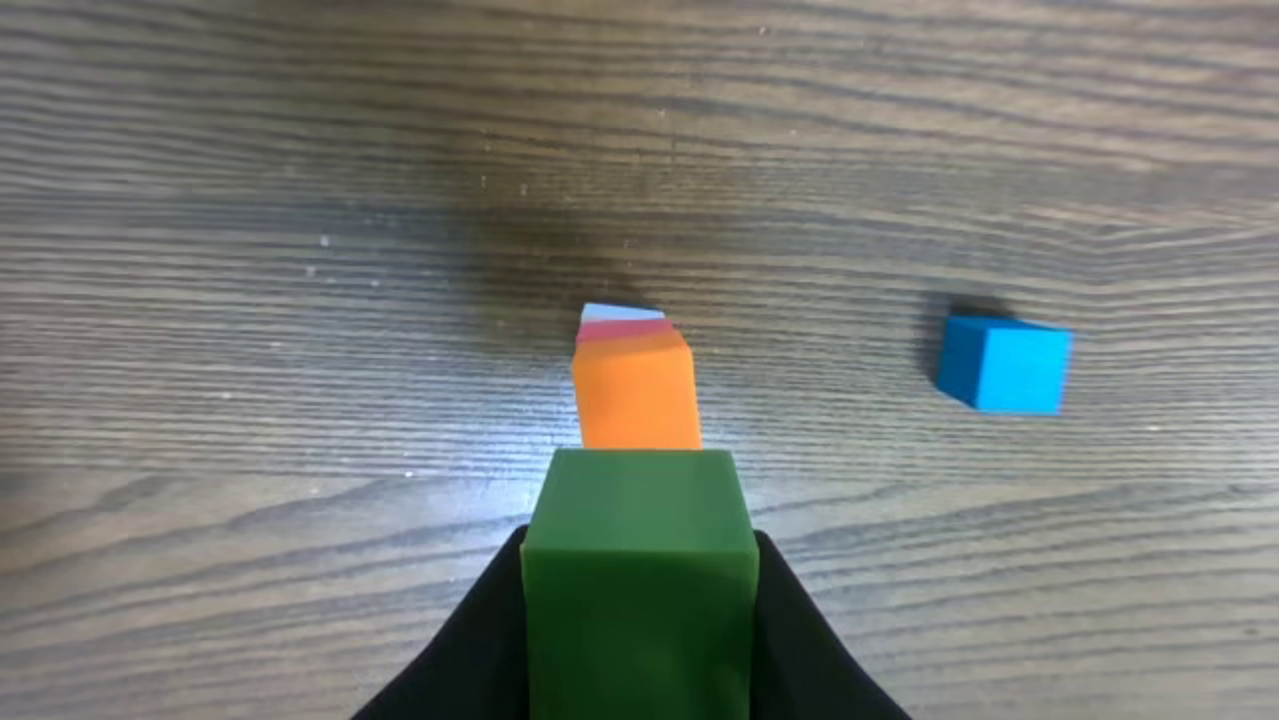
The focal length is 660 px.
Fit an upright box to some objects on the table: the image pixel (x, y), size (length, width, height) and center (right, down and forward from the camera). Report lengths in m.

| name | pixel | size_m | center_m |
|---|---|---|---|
| blue cube | [990, 365] | [0.030, 0.027, 0.027] | [0.115, 0.000, 0.212] |

